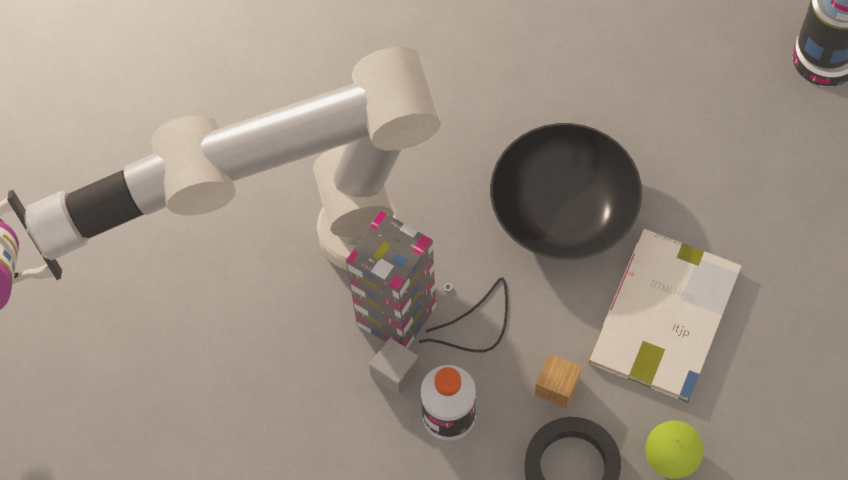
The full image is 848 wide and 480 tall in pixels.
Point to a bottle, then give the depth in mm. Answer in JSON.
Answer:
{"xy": [448, 402], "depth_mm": 1947}

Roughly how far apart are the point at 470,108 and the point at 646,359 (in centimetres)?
40.5

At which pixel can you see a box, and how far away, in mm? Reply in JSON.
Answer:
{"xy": [392, 280], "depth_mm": 1904}

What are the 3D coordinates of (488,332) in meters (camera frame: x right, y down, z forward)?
(0.078, 0.112, 2.092)

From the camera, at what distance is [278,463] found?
2.033 metres

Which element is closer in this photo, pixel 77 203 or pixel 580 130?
pixel 77 203

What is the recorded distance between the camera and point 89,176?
2190 millimetres

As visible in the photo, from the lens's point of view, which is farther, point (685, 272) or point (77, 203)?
point (685, 272)

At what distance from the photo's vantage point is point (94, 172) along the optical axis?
219.3 cm

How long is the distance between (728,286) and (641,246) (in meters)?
0.115

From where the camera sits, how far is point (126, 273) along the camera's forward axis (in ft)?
7.006

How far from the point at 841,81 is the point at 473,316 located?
0.565 m

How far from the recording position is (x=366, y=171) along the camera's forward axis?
6.348 ft

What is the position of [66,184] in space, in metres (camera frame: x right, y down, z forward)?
(-0.452, -0.070, 2.187)

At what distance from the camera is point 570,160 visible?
216.6 cm

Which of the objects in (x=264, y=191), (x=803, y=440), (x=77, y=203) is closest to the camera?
(x=77, y=203)

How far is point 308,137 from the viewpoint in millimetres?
1852

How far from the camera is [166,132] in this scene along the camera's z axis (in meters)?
1.889

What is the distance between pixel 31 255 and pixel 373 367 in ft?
1.515
